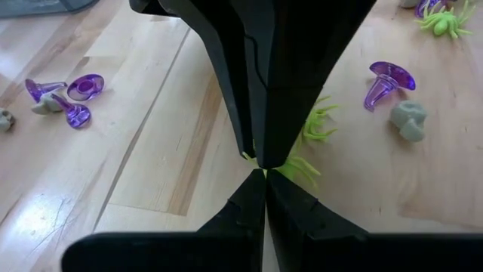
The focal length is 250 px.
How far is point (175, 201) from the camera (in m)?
0.116
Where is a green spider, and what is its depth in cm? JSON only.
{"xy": [443, 20], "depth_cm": 14.2}
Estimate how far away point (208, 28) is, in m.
0.096
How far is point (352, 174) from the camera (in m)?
0.107
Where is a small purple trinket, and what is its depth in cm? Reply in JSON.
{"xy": [395, 78], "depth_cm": 12.3}
